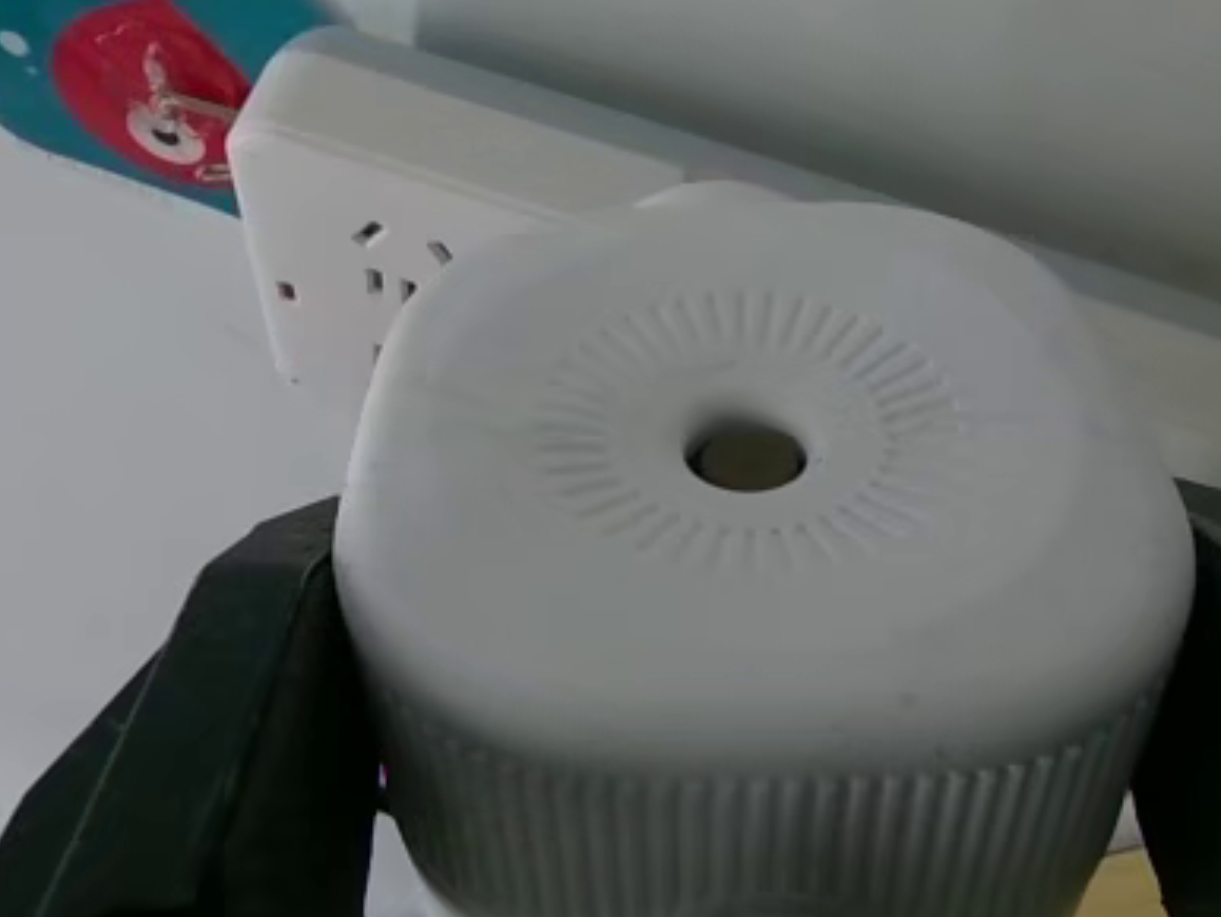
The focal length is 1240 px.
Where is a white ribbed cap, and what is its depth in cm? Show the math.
Pixel: (767, 545)
Edges: (352, 627), (1178, 627)
Span in pixels = 1178 - 352 = 826 px
Physical span: about 5.0 cm
Distance from the camera = focal length * physical span / span in pixels = 1240 * 5.0 / 826 = 7.5 cm
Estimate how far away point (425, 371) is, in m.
0.089
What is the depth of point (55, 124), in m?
0.264
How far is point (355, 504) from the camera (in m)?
0.081
